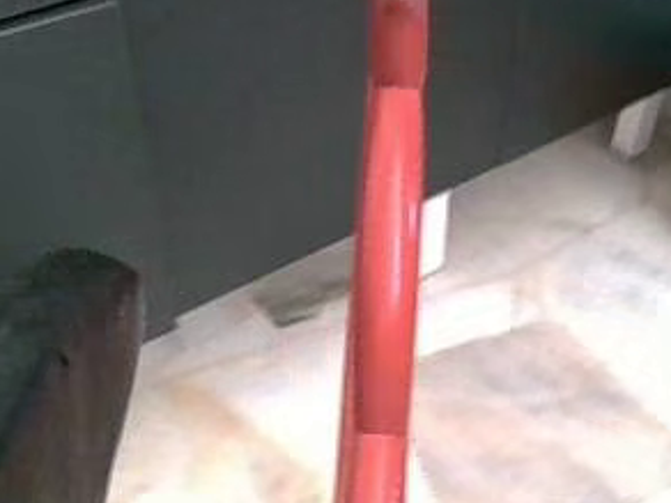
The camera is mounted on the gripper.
Give a pixel on a red bar, and its distance along the optical axis in millimeters. Don't guess: give 'skip' if it isn't shown.
(375, 377), 126 mm
ok so the point at (60, 129) and the point at (577, 297), which one is further away from the camera in this shot
point at (577, 297)
need distance the point at (171, 407) to the point at (382, 428)
In millimeters, please. Digits only.
920
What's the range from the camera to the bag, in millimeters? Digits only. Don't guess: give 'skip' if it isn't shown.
skip
